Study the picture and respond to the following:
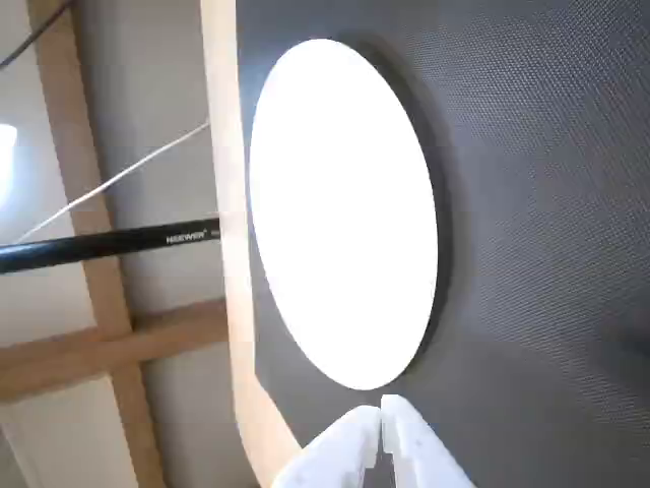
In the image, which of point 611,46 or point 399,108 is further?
point 399,108

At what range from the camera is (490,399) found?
0.587 ft

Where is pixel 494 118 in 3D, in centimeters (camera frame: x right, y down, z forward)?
(3.6, -3.4, 15.0)

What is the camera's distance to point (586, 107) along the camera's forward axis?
12.5cm

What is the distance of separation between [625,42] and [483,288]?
0.089m

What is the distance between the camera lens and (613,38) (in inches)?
4.43

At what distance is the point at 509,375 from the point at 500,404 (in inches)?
0.51

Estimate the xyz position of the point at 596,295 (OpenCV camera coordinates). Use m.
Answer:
(0.062, 0.015, 0.137)

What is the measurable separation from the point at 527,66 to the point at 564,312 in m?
0.068

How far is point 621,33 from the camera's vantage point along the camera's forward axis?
0.111 m

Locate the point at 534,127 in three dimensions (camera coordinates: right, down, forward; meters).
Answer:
(0.045, -0.030, 0.140)

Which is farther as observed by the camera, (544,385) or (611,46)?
(544,385)

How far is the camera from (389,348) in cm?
21.5

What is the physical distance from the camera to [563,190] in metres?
0.138

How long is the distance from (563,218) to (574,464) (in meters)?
0.080

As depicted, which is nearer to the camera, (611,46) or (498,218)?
(611,46)

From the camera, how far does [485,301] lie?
170mm

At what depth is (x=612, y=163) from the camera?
124mm

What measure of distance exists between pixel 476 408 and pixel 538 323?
0.047 metres

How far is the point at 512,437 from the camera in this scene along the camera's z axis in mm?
173
